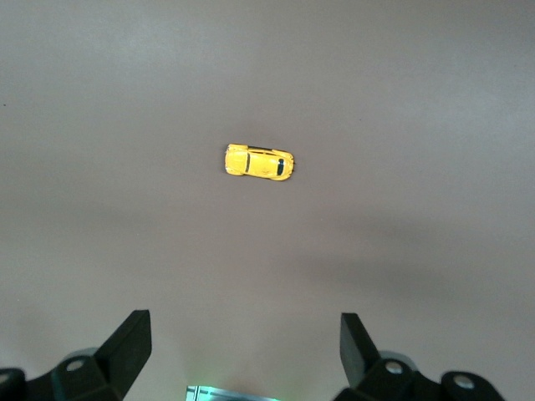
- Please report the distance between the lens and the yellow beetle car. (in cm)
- 49.0 centimetres.
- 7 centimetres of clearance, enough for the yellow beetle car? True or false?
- True.
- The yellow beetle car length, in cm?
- 10.6 centimetres.
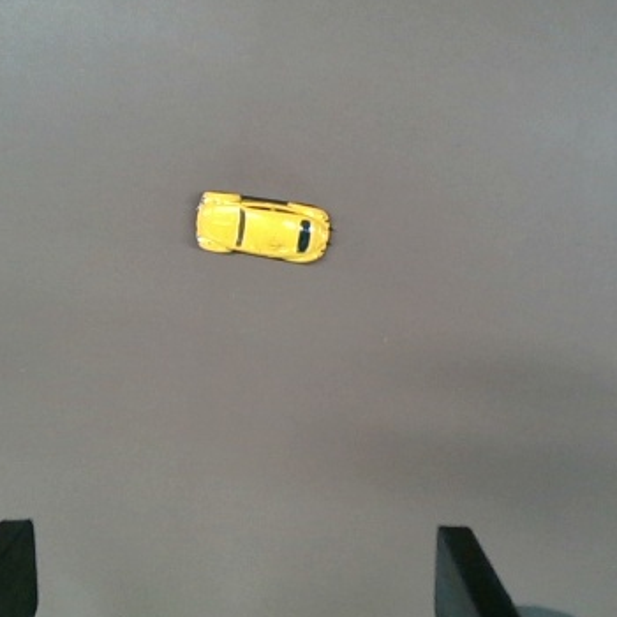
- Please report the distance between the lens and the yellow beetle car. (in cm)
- 52.8 centimetres.
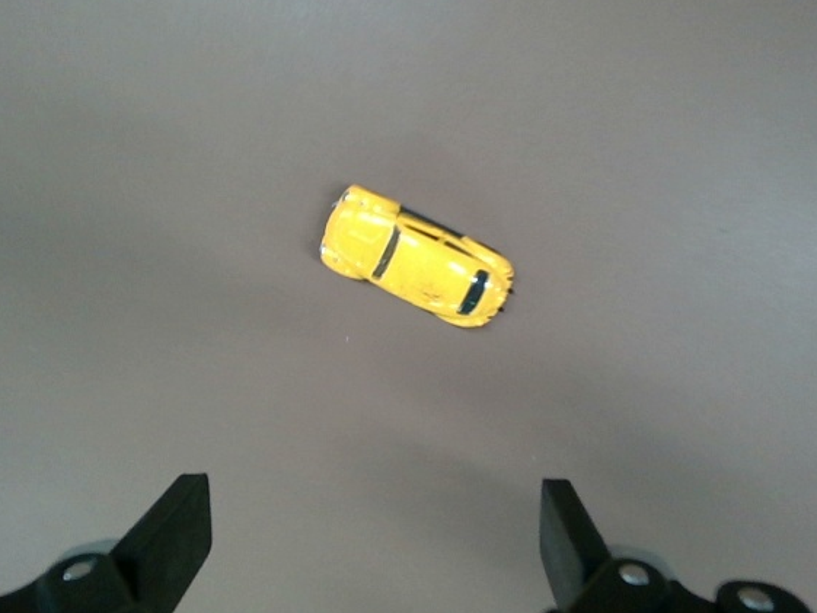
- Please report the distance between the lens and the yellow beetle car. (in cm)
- 29.1 centimetres.
